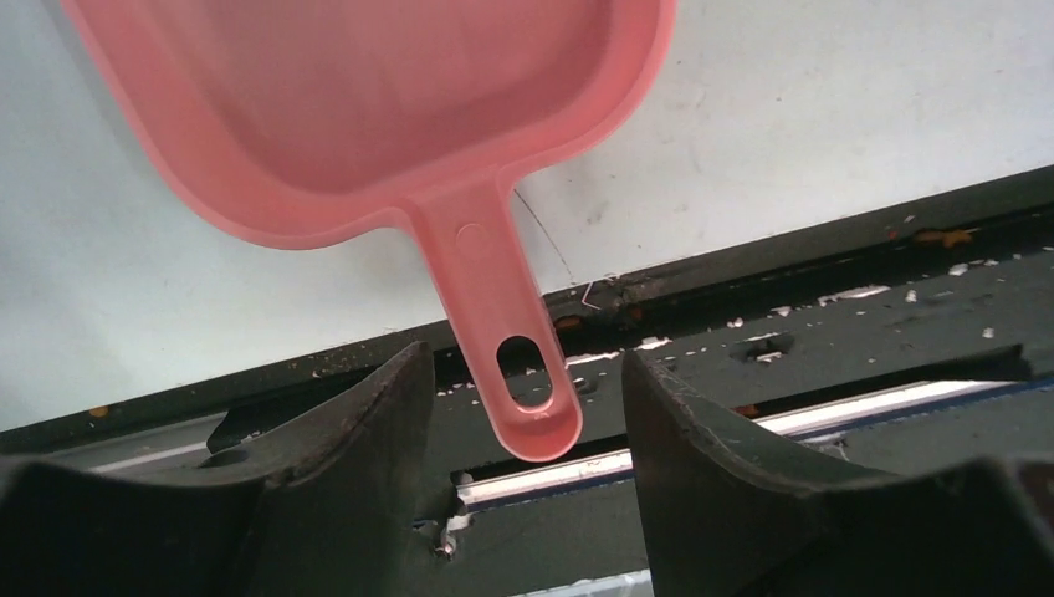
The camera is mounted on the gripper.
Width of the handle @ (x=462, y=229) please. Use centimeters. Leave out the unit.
2.5
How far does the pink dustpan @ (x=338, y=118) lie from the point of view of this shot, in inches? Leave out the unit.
6.2
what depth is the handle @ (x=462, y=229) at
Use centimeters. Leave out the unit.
14.2
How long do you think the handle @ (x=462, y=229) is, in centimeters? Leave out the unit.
8.0
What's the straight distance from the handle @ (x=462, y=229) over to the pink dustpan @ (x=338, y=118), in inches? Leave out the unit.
2.2
